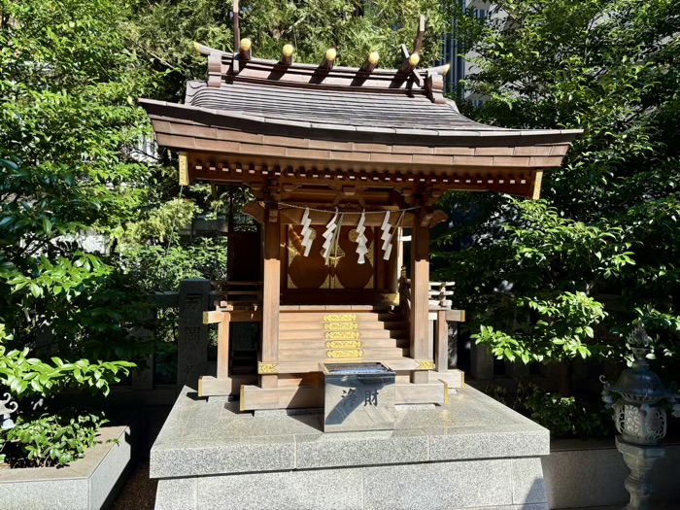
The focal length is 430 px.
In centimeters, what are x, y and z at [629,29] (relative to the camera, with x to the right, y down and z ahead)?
(495, -385, 737)

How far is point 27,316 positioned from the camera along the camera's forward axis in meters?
5.85

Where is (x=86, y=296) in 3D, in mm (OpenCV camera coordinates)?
(-3048, 503, 5195)

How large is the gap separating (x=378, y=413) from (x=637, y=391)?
305cm

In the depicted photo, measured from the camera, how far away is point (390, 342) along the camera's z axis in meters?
5.95

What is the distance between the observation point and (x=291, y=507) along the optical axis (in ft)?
14.5

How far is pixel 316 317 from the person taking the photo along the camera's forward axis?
19.5 feet

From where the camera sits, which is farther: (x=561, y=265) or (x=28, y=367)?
(x=561, y=265)

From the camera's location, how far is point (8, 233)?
4.62 m

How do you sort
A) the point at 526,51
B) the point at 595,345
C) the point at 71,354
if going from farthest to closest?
the point at 526,51 > the point at 595,345 > the point at 71,354

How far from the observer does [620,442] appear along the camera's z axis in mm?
5344

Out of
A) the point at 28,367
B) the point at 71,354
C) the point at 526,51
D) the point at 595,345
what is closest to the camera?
the point at 28,367

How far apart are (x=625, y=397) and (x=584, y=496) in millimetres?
1933

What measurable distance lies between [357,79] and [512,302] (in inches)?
164

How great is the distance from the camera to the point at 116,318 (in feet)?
16.2

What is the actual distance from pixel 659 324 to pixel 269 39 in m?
11.1

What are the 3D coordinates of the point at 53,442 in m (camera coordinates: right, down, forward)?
(-3.51, 2.30, 5.30)

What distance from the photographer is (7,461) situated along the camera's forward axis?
5219mm

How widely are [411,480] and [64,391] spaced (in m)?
5.43

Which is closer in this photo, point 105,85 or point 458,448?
point 458,448

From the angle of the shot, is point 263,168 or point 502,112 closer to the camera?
point 263,168

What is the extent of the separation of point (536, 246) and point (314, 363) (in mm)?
3675

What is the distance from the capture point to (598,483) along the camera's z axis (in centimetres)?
609
